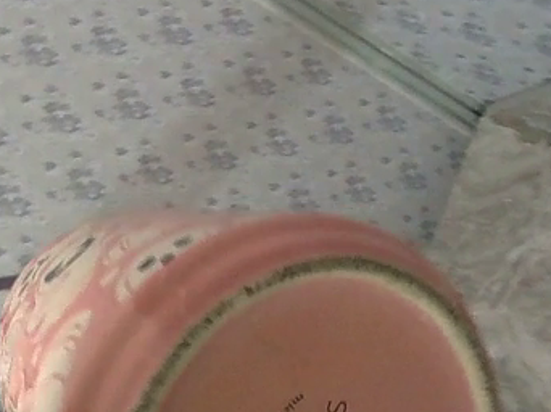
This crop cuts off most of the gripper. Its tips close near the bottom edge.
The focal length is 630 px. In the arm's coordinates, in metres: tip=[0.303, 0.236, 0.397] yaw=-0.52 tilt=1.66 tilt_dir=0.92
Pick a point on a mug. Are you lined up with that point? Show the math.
Mug: at (224, 382)
Spot straight below the gripper: (246, 407)
Offset right in the image ~ 0.003 m
Offset up in the image ~ -0.001 m
Image right, in the arm's axes = (cos(yaw), sin(yaw)) = (cos(-0.52), sin(-0.52)) = (0.868, -0.497)
Image up, in the arm's axes = (-sin(yaw), cos(yaw)) = (0.497, 0.868)
Move = offset right * image right + offset up * image up = 0.003 * (0.868, -0.497) + (-0.001) * (0.497, 0.868) = (0.002, -0.002) m
Target = tip + move = (0.303, 0.236) + (0.002, -0.002) = (0.305, 0.234) m
Distance to move = sqrt(0.002**2 + (-0.002)**2) = 0.003 m
Lined up (within 0.02 m)? 0.003 < 0.02, so yes
